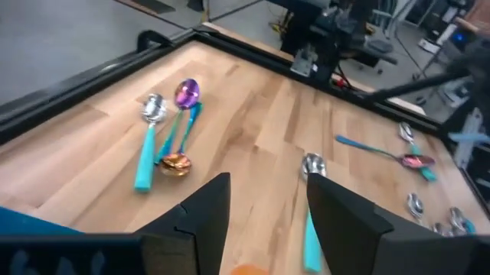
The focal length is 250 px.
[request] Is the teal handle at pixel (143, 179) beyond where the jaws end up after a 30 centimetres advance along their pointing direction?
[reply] No.
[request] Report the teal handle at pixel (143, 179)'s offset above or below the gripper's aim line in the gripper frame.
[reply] Down: 9.2 centimetres.
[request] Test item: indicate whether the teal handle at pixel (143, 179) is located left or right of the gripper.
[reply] left
